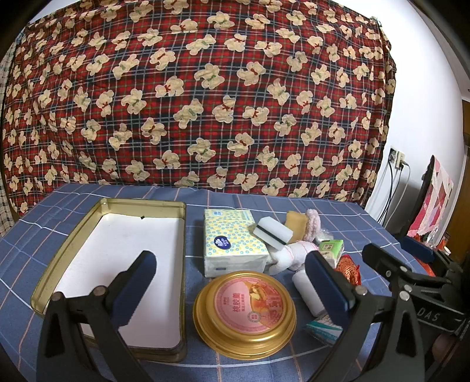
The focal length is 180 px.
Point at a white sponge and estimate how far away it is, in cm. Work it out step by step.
Pixel: (273, 232)
Opposite edges: (257, 223), (287, 242)
Span in the image = √((287 - 257)² + (242 - 223)²) = 36 px
Actual span ≈ 5.3 cm
Distance = focal length × actual span / span in the image = 180 × 5.3 / 36 = 26.5 cm
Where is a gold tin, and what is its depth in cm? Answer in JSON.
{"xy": [243, 313], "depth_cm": 15.3}
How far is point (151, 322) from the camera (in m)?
0.16
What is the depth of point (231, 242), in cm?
25.4
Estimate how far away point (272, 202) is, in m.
0.53
